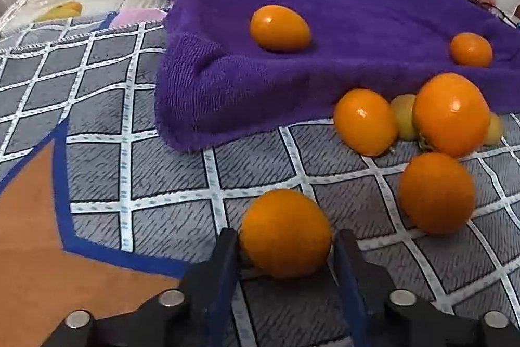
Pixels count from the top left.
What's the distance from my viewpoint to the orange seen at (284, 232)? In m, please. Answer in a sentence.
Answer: The depth of the orange seen at (284, 232) is 0.105 metres.
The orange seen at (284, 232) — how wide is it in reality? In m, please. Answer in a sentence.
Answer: The real width of the orange seen at (284, 232) is roughly 0.034 metres.
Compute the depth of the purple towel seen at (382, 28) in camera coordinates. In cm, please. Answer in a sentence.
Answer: From the viewpoint of this photo, the purple towel seen at (382, 28) is 27.3 centimetres away.
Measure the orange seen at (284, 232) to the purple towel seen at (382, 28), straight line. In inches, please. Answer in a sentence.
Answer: As the crow flies, the orange seen at (284, 232) to the purple towel seen at (382, 28) is 9.4 inches.
